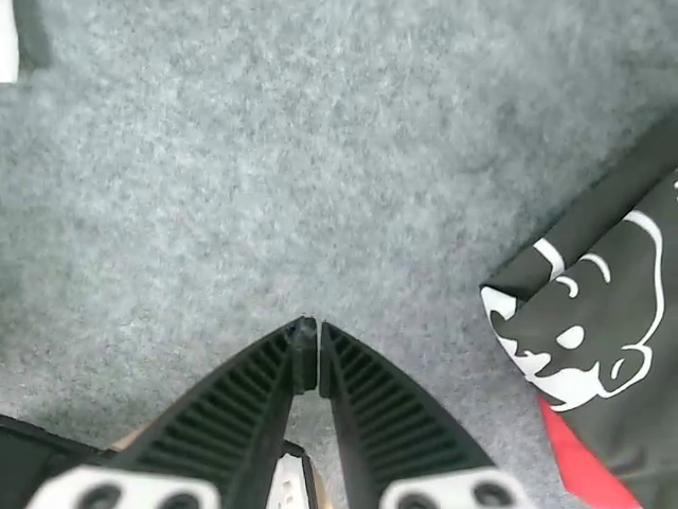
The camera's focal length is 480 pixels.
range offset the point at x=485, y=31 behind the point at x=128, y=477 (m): 0.118
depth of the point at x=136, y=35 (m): 0.194
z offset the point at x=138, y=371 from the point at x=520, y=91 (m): 0.055
